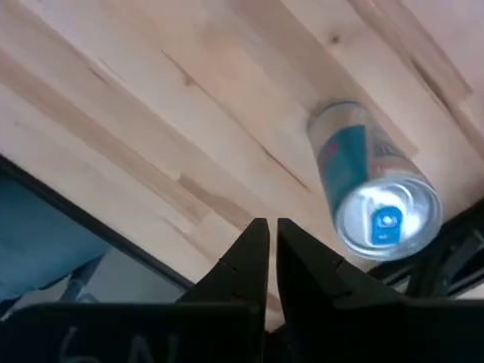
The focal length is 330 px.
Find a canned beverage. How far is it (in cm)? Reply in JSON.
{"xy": [384, 205], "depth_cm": 16.1}
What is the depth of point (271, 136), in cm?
28.9
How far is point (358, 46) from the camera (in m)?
0.248
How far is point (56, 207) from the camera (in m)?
0.340
